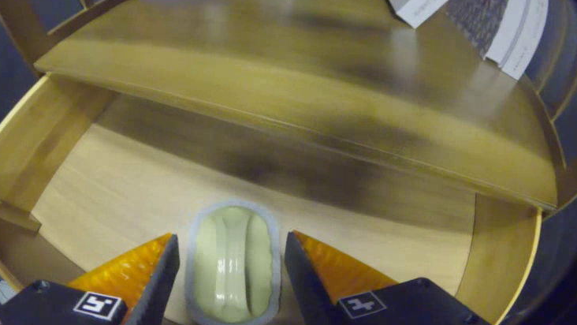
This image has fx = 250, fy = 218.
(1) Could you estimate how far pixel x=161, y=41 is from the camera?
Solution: roughly 163 mm
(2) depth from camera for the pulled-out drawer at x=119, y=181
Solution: roughly 224 mm
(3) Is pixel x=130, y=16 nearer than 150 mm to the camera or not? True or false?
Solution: false
